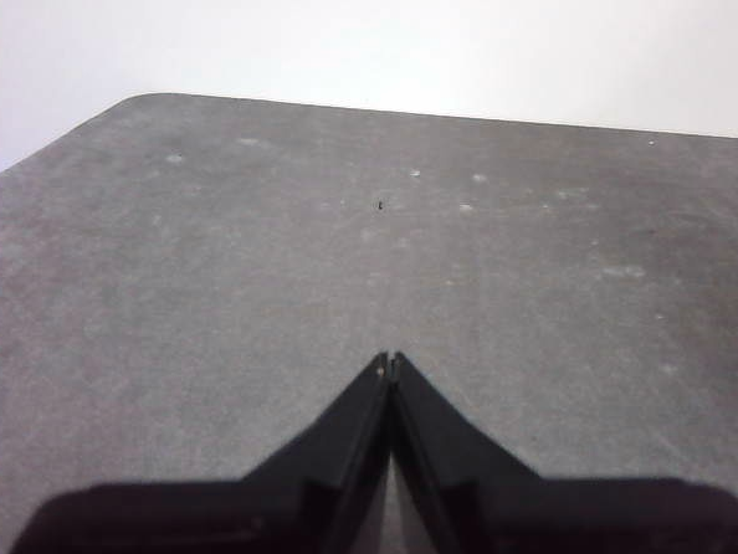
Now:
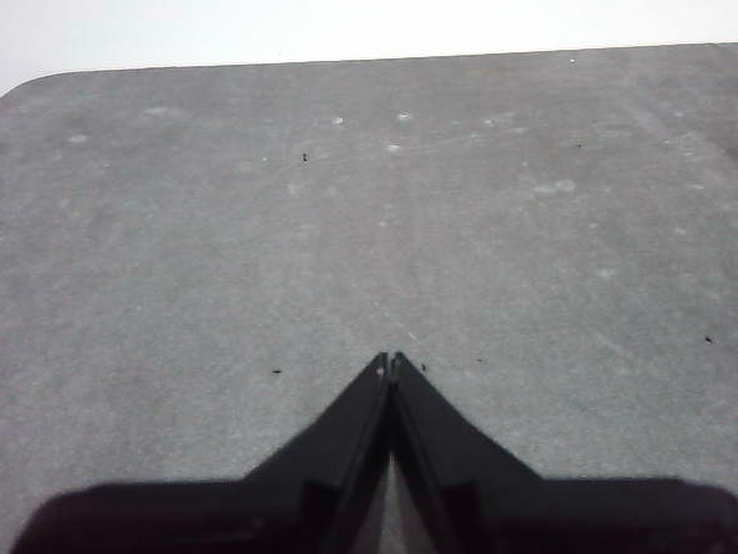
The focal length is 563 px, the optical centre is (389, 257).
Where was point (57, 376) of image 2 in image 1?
[135, 386]
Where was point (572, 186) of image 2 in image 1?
[641, 273]
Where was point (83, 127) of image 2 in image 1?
[181, 148]
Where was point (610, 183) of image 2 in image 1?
[681, 275]
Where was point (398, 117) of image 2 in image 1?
[473, 177]
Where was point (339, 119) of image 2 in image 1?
[417, 172]
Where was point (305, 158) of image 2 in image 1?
[380, 206]
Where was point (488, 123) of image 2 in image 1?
[561, 196]
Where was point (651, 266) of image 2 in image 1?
[716, 369]
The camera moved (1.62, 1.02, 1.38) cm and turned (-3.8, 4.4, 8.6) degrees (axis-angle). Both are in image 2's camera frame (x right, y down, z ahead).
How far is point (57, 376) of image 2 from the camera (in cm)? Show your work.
Same point in image 1: (135, 386)
Lens distortion: small
Corrected for the turn = (135, 386) rotated by (3.8, -4.4, -8.6) degrees = (106, 392)
Shift in x = 106 - 57 = 49 px
Pixels from centre = 106 - 389 = -283 px
Depth = (focal length × move right - pixels from centre × move ahead) / shift = (563 × 1.62 - (-283) × 1.38) / 49 = (912.06 - (-390.54)) / 49 = 1302.6 / 49 = 26.6 cm
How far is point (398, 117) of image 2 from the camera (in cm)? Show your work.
Same point in image 1: (473, 177)
Lens distortion: small
Corrected for the turn = (473, 177) rotated by (3.8, -4.4, -8.6) degrees = (414, 131)
Shift in x = 414 - 398 = 16 px
Pixels from centre = 414 - 389 = 25 px
Depth = (focal length × move right - pixels from centre × move ahead) / shift = (563 × 1.62 - 25 × 1.38) / 16 = (912.06 - 34.5) / 16 = 877.56 / 16 = 54.8 cm
